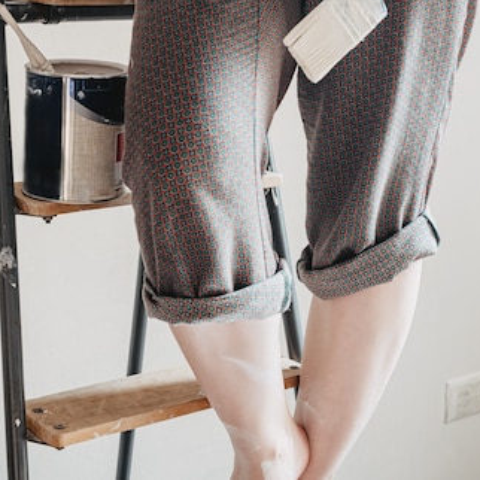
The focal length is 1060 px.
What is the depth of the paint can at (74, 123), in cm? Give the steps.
Endpoints: (74, 60), (74, 204)
Real size ≈ 13.1 cm
Size in the image = 204 - 60 = 144 px
Depth = focal length · real size / size in the image = 1060 · 13.1 / 144 = 96.4 cm
